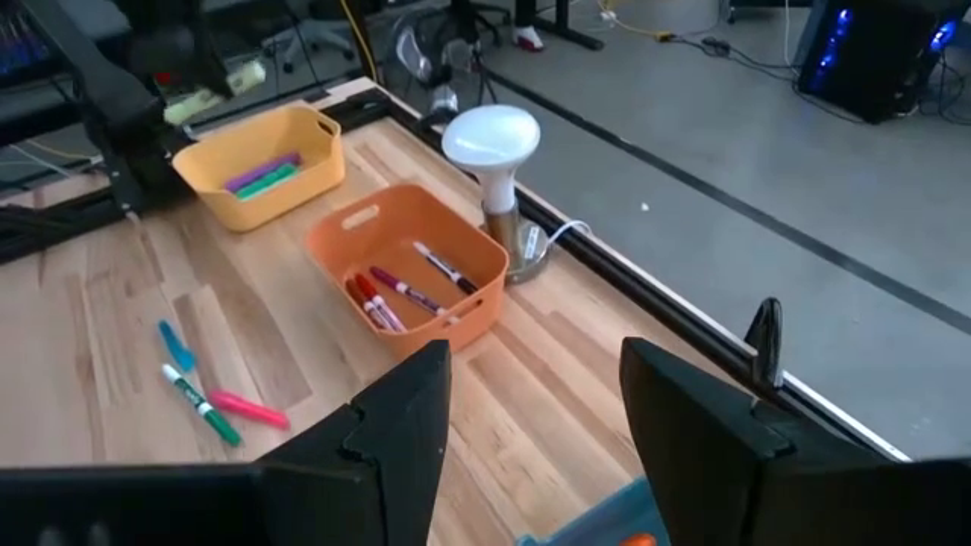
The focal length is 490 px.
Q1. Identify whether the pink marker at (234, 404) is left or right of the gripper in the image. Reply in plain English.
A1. For alignment with the pink marker at (234, 404), the direction of travel is left.

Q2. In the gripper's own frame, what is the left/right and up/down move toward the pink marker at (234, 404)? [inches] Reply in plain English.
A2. To center the pink marker at (234, 404) on the tool axis, the gripper moves 10.2 inches left and 8.7 inches down.

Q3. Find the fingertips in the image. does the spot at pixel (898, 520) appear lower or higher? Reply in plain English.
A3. The spot at pixel (898, 520) is lower in the image.

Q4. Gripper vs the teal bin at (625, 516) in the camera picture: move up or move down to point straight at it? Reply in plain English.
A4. For the jaws to point directly at the teal bin, the camera frame direction is down.

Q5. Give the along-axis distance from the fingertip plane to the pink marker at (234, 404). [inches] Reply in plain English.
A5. To be level with the pink marker at (234, 404), the gripper must still advance 11.5 inches.

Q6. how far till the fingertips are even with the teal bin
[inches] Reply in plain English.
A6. The remaining forward travel before the fingers are even with the teal bin is 6.8 inches.

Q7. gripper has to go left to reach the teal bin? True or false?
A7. false

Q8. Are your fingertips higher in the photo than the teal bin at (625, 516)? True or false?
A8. True.

